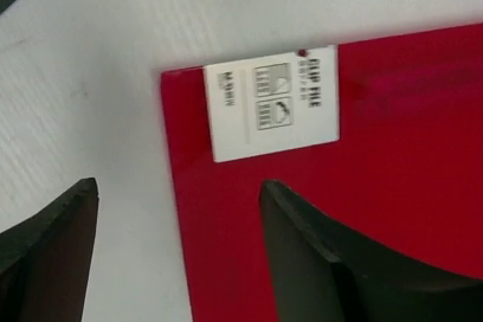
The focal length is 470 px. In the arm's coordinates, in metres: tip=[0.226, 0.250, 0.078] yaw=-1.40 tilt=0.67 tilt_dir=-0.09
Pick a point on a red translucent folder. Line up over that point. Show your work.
Red translucent folder: pixel (440, 168)
Where the gripper would land: (141, 127)
Offset right in the picture ≈ 0.185 m
Offset up in the picture ≈ -0.036 m
Picture right, in the arm's axes = (cos(yaw), sin(yaw)) = (cos(-1.40), sin(-1.40)) = (0.170, -0.985)
Picture up, in the arm's axes = (-sin(yaw), cos(yaw)) = (0.985, 0.170)
Move = offset right × picture right + offset up × picture up = 0.185 × (0.170, -0.985) + (-0.036) × (0.985, 0.170) = (-0.004, -0.188) m
Target = tip + move = (0.226, 0.250) + (-0.004, -0.188) = (0.222, 0.062) m
Length of the move = √((-0.004)² + (-0.188)²) = 0.188 m
Lined up before moving (within 0.02 m)? 0.188 ≥ 0.02, so no
